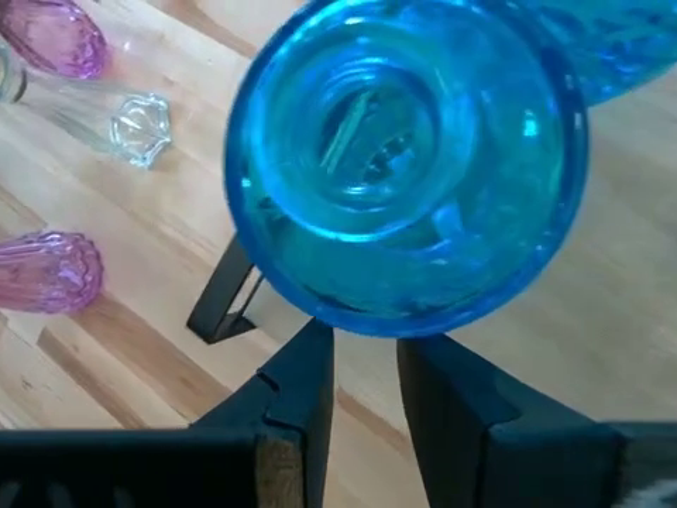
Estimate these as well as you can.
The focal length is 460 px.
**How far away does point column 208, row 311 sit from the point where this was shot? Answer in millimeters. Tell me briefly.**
Point column 208, row 311 has a depth from the camera of 147mm.

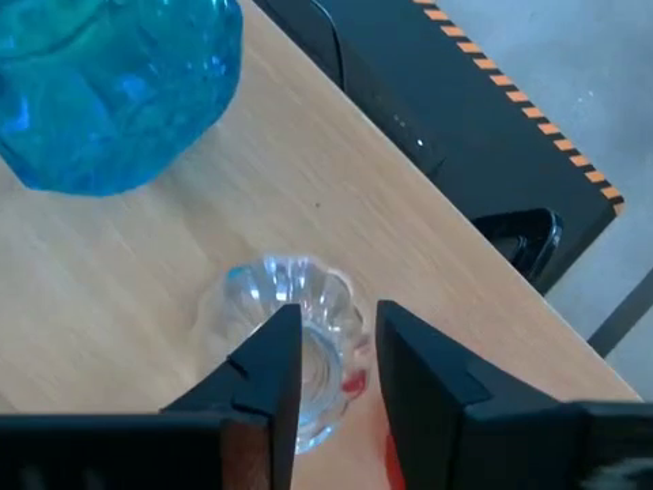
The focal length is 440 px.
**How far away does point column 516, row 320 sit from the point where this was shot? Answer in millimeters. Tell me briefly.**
Point column 516, row 320 has a depth from the camera of 207mm.

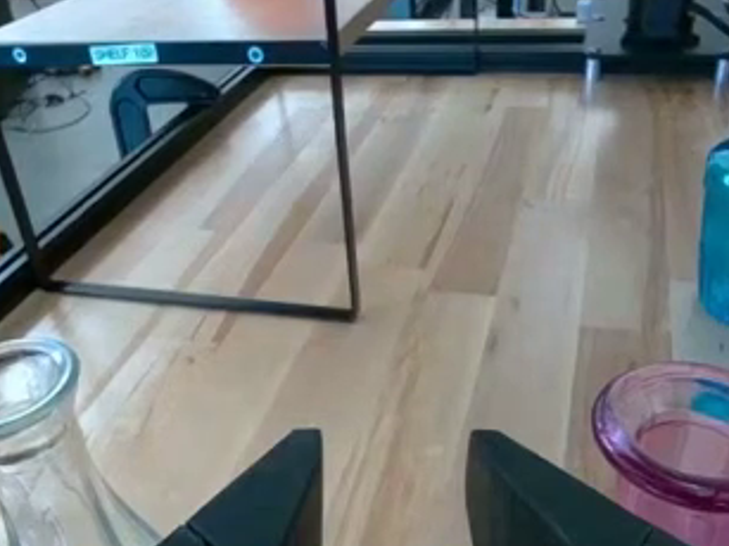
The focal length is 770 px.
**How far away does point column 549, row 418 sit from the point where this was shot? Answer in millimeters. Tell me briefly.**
Point column 549, row 418 has a depth from the camera of 339mm.

